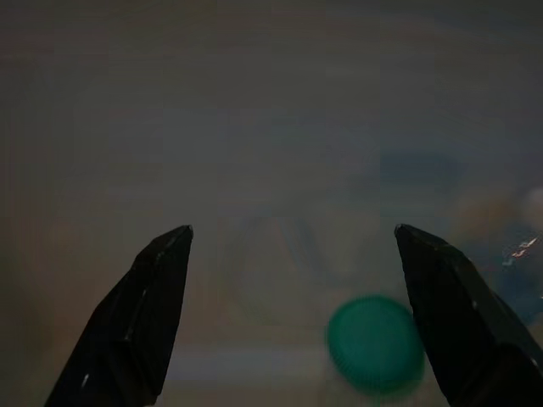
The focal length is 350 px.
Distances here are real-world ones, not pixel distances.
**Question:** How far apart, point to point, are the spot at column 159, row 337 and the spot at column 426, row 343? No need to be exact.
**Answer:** 64 mm.

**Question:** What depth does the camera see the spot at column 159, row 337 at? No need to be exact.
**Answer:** 79 mm.

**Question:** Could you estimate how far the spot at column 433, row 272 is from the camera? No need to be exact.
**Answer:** 85 mm.

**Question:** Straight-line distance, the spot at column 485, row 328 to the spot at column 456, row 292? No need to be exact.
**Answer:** 11 mm.

